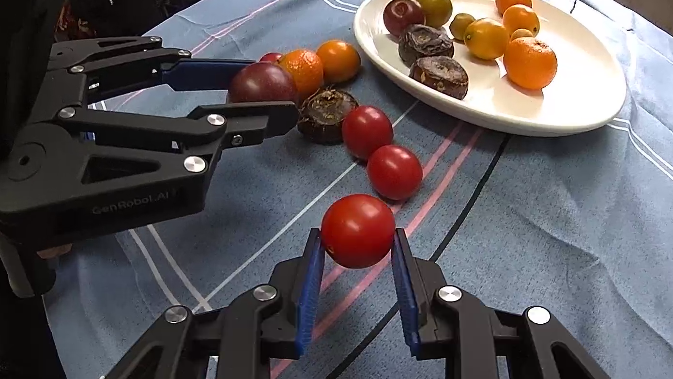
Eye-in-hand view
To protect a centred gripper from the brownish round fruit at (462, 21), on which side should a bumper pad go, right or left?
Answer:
right
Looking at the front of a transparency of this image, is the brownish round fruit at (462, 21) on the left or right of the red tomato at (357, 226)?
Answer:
right
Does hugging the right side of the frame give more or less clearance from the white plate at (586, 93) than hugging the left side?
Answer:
less
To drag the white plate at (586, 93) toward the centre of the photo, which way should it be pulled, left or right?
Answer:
left
